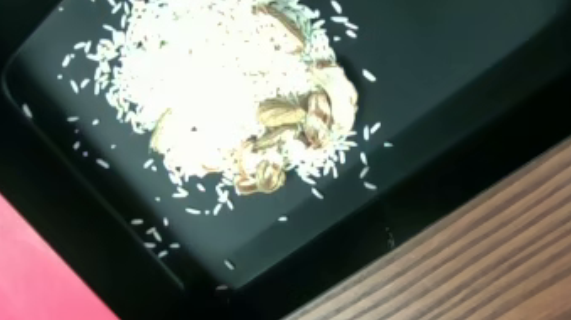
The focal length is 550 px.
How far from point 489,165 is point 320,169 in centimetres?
7.6

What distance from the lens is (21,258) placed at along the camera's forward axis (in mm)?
309

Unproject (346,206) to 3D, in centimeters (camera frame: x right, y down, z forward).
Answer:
(2.9, 2.2, 26.4)

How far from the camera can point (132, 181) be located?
279 mm

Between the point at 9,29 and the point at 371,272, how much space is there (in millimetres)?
208

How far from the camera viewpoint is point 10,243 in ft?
1.01

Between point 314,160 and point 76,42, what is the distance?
12.7cm

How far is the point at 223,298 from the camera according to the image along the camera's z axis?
0.29 meters

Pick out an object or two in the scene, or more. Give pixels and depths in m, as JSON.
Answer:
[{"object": "scraps", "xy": [228, 80], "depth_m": 0.246}, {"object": "red tray", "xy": [0, 307], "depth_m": 0.324}]

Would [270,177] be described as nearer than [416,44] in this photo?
No

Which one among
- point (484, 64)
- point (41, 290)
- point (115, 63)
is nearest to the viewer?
point (484, 64)

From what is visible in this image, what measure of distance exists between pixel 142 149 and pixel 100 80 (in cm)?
3.9

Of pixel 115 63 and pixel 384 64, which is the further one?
pixel 115 63

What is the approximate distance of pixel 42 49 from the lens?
26.4 centimetres

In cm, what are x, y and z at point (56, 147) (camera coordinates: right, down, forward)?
(-11.8, -0.7, 28.0)

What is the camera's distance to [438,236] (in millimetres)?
263

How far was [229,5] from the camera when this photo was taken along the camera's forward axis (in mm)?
239

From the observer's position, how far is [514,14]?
0.735 feet
